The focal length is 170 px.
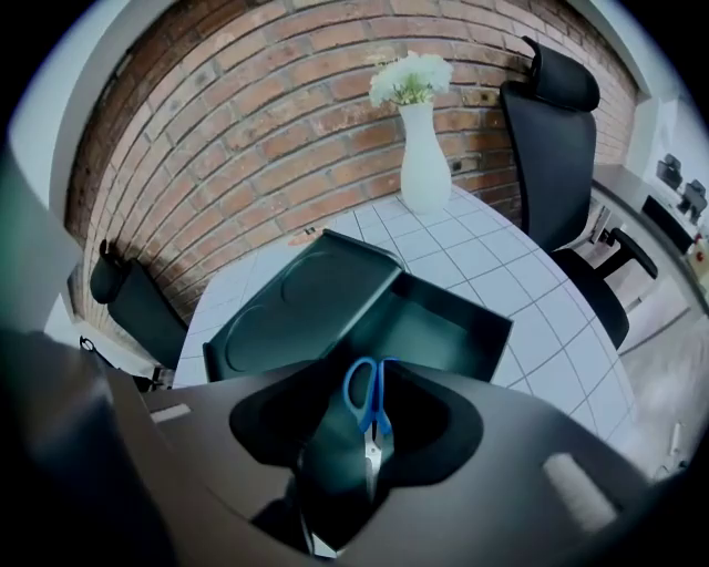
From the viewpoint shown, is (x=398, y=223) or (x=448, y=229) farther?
(x=398, y=223)

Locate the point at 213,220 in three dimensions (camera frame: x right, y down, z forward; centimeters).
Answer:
(-39.6, -16.6, 36.5)

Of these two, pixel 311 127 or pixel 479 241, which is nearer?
pixel 479 241

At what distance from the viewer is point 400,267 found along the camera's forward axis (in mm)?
163

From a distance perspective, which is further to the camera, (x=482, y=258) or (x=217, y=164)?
(x=217, y=164)

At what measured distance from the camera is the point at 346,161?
331mm

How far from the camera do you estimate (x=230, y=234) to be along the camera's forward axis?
1.332 ft

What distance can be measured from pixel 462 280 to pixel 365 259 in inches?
5.56

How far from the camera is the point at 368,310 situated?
0.489 feet

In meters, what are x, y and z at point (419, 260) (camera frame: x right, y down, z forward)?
(0.099, -0.031, 0.253)

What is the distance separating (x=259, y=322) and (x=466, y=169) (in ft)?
1.906

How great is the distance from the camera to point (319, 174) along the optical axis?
34.5 cm

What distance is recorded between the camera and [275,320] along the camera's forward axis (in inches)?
6.73

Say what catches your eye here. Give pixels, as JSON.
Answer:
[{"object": "dark green container", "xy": [449, 328]}, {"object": "blue-handled scissors", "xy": [368, 409]}]

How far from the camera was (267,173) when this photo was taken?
0.320 m

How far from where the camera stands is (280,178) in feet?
1.100

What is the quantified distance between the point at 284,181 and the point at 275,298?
11.97 inches

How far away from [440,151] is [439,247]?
0.175 m
